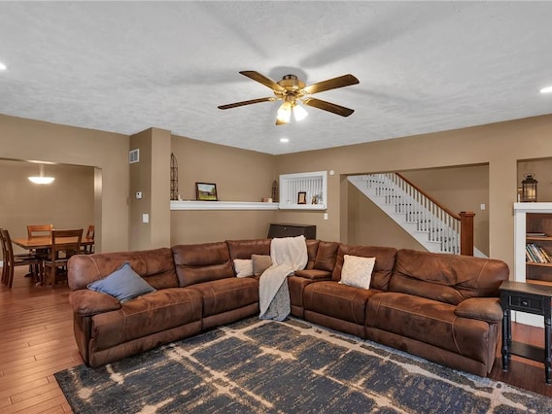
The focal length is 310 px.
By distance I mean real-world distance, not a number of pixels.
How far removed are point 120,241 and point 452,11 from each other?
16.9ft

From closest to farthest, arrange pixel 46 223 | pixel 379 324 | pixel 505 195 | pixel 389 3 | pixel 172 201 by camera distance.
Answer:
1. pixel 389 3
2. pixel 379 324
3. pixel 505 195
4. pixel 172 201
5. pixel 46 223

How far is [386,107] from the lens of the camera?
3.52 m

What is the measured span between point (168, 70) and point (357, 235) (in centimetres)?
635

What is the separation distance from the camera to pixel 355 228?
7.75 m

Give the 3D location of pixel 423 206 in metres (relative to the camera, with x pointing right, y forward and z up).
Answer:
(3.29, 6.77, 0.01)

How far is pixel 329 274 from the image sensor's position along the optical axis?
4.37 meters

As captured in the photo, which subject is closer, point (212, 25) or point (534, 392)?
point (212, 25)

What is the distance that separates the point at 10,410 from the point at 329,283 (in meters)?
3.10

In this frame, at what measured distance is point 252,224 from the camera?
6436 mm

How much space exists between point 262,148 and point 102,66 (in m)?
3.71

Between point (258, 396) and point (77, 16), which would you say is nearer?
point (77, 16)

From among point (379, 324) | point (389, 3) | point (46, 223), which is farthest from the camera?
point (46, 223)

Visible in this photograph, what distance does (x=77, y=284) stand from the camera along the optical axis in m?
3.22

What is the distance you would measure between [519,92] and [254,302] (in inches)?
148

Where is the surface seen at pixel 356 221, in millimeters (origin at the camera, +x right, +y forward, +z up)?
(2075, 7888, -364)

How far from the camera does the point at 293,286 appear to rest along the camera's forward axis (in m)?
4.08

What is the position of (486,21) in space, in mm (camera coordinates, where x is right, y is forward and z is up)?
(1320, 1888, 1160)

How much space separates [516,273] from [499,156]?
1528mm

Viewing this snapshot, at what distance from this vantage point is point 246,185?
6369 mm

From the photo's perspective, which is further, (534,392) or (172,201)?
(172,201)

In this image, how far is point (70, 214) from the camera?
324 inches

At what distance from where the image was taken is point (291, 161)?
6.66m
